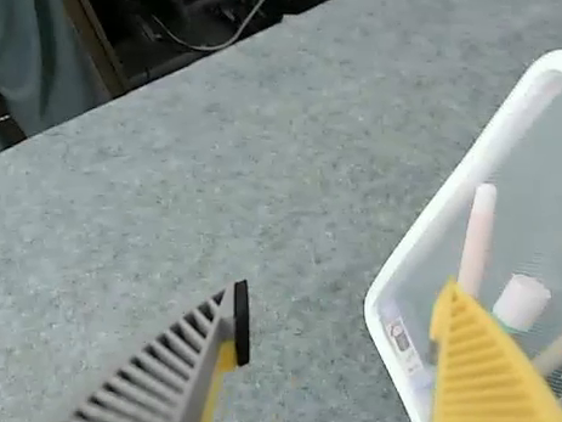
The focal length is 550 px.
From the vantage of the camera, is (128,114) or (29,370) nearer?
(29,370)

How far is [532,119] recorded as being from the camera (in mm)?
234

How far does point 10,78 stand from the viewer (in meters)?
0.956

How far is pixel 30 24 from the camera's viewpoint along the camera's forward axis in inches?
36.04

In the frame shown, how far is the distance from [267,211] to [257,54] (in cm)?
18.0

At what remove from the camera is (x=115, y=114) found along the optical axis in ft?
1.667

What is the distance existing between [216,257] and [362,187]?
125 mm

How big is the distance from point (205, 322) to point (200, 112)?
0.400m

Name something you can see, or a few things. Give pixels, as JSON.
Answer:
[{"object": "pouch", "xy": [535, 229]}]

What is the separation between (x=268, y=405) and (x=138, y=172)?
22.5 centimetres

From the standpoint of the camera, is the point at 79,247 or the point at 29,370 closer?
the point at 29,370

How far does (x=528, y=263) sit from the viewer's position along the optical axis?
0.829 ft

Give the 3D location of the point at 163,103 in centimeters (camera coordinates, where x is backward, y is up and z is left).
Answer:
(-50.9, 9.9, 10.9)

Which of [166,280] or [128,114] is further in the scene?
[128,114]

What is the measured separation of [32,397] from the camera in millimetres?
373

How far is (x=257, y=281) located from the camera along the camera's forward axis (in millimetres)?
399

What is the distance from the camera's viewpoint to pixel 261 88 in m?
0.503

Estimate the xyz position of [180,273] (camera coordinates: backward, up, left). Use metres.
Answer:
(-0.411, -0.046, 0.075)
